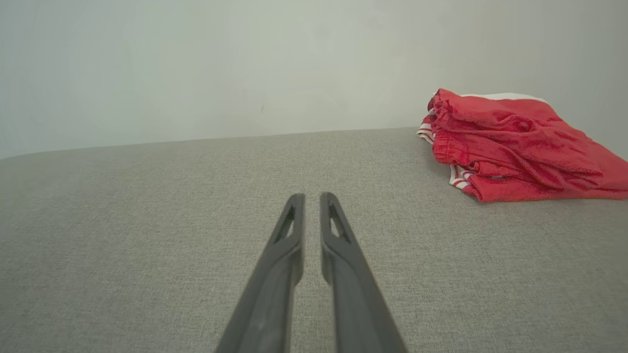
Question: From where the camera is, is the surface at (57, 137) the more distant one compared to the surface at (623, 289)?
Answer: Yep.

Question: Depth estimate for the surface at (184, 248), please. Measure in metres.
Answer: Roughly 0.244 m.

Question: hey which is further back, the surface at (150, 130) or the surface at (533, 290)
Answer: The surface at (150, 130).

